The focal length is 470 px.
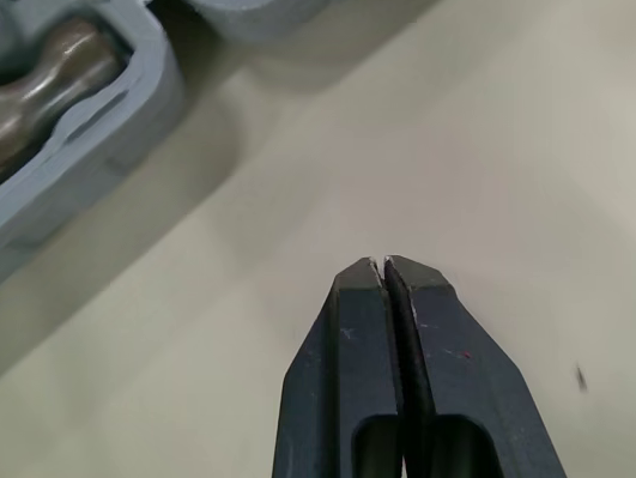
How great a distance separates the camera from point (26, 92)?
0.102 meters

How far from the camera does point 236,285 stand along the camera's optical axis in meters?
0.107

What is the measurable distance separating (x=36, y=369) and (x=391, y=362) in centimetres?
9.1

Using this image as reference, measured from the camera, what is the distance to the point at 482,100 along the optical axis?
10.7 cm

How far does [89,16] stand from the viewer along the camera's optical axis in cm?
10.6

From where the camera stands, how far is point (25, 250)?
11.1 centimetres

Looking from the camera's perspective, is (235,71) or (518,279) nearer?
(518,279)

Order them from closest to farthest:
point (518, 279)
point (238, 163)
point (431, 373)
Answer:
1. point (431, 373)
2. point (518, 279)
3. point (238, 163)

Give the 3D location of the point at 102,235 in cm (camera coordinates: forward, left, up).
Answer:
(11.4, 5.1, 0.1)

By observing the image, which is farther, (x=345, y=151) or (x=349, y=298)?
(x=345, y=151)

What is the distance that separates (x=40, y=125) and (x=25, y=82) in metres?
0.011

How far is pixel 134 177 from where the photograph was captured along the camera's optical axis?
113 mm

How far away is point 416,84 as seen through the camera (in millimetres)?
111

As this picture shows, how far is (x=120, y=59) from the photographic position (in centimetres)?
10.4

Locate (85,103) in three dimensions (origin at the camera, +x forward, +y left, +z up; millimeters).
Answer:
(99, 48, 28)

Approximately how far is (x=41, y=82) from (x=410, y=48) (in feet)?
0.275

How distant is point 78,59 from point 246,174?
0.044 meters

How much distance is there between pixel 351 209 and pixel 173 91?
1.90 inches

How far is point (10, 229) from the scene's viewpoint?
0.102 metres

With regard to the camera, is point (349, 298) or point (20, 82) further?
point (20, 82)

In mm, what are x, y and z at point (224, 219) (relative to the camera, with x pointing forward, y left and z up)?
(110, 22, 4)

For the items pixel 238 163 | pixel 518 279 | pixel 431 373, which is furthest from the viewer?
pixel 238 163
